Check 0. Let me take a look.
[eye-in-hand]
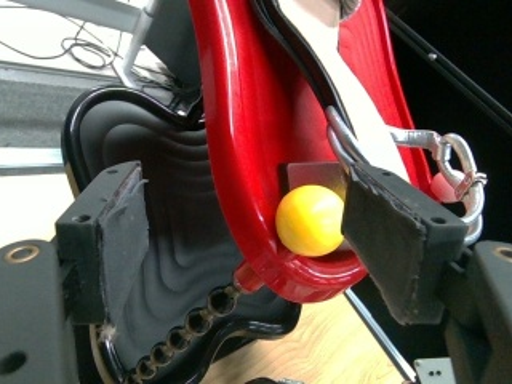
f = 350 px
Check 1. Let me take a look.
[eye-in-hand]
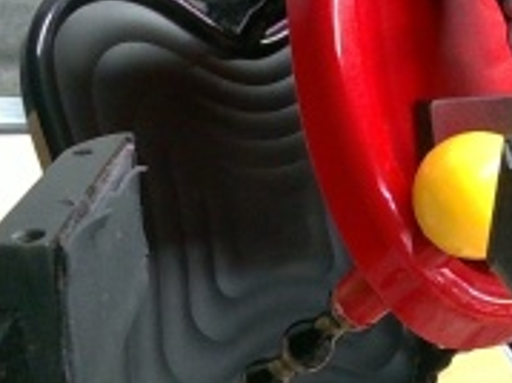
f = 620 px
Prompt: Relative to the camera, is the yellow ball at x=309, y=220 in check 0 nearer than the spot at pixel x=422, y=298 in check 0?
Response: No

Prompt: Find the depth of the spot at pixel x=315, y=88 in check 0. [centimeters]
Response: About 18.0cm from the camera.

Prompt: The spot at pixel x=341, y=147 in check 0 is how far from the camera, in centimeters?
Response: It's roughly 13.9cm from the lens.

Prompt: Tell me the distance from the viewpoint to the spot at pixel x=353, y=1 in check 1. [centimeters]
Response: I'd estimate 17.4cm.

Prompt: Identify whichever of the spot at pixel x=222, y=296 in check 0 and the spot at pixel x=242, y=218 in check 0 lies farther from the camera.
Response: The spot at pixel x=222, y=296 in check 0.

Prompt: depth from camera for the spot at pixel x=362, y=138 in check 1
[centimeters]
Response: It's about 16.3cm away.

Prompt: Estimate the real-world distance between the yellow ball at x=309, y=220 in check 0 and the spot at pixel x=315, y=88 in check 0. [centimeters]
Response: ~7.1cm

